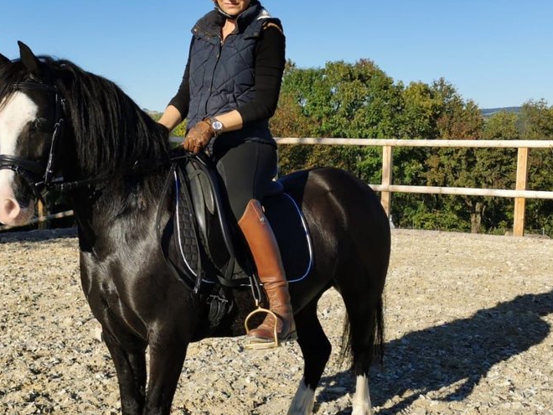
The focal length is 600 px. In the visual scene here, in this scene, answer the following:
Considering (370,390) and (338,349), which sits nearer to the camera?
(370,390)

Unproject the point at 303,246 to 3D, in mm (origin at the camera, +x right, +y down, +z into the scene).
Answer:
(131, 195, 3065)

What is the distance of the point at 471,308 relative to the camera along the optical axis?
21.4 ft

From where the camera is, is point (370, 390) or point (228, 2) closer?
point (228, 2)

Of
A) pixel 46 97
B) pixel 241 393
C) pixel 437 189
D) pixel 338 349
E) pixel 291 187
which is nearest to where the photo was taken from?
pixel 46 97

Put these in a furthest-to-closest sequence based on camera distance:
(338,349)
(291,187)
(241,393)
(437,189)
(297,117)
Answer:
(297,117), (437,189), (338,349), (241,393), (291,187)

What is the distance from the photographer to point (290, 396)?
13.3 ft

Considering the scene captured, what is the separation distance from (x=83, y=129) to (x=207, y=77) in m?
0.71

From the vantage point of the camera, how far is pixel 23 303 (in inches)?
238

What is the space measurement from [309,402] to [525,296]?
4528 mm

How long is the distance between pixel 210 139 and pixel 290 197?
0.69 meters

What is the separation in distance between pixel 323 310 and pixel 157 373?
3854 mm

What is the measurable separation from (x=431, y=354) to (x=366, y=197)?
1972 millimetres

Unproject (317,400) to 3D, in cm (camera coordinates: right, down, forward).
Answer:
(27, 129, 405)

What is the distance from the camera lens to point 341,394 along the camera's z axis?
418cm

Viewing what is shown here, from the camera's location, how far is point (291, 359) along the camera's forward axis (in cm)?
482

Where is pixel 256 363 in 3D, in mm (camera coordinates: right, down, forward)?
(-160, 1209, 4648)

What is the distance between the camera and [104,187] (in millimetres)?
2484

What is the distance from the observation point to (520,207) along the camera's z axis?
11.5 m

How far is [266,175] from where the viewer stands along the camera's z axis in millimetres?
2845

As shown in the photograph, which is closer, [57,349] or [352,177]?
[352,177]

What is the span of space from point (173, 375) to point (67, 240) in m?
8.28

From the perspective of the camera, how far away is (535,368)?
479 centimetres
